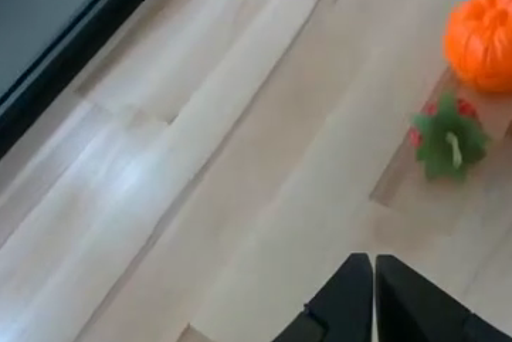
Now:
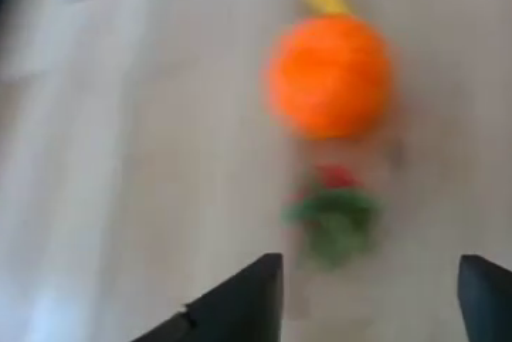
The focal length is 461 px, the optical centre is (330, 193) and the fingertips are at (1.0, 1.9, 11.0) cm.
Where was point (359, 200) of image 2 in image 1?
[475, 138]
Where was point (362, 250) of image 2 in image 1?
[456, 177]
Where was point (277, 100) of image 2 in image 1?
[445, 35]
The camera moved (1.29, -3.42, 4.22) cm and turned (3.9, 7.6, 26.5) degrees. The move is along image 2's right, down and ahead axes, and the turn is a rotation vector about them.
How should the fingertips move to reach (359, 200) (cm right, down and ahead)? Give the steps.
Match in image 1: (475, 138)
Lens distortion: small
Without the rotation = (475, 138) rotated by (-3.9, -7.6, -26.5) degrees = (380, 127)
Parallax in y = 127 - 200 = -73 px
Pixels from centre = 127 - 193 = -66 px
Depth = (focal length × move down - pixels from centre × move ahead) / parallax = (461 × (-3.42) - (-66) × 4.22) / (-73) = (-1576.62 - (-278.52)) / (-73) = -1298.1 / (-73) = 17.8 cm
Right of the camera = (x - centre x) × depth / focal length = (359 - 330) × 17.8 / 461 = 1.1 cm
Down from the camera = (y - centre y) × depth / focal length = (200 - 193) × 17.8 / 461 = 0.3 cm
Offset = (right, down, depth) - fingertips = (1.1, 0.3, 17.8) - (1.0, 1.9, 11.0) = (0.1, -1.6, 6.8) cm
Is that point where the fingertips would close? no
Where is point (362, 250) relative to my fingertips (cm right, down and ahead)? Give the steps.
Match in image 1: (456, 177)
Lens distortion: small
Without the rotation = (456, 177) rotated by (-3.9, -7.6, -26.5) degrees = (381, 168)
Parallax in y = 168 - 250 = -82 px
Pixels from centre = 168 - 193 = -25 px
Depth = (focal length × move down - pixels from centre × move ahead) / parallax = (461 × (-3.42) - (-25) × 4.22) / (-82) = (-1576.62 - (-105.5)) / (-82) = -1471.12 / (-82) = 17.9 cm
Right of the camera = (x - centre x) × depth / focal length = (362 - 330) × 17.9 / 461 = 1.2 cm
Down from the camera = (y - centre y) × depth / focal length = (250 - 193) × 17.9 / 461 = 2.2 cm
Offset = (right, down, depth) - fingertips = (1.2, 2.2, 17.9) - (1.0, 1.9, 11.0) = (0.2, 0.3, 6.9) cm
Is that point where the fingertips would close? no
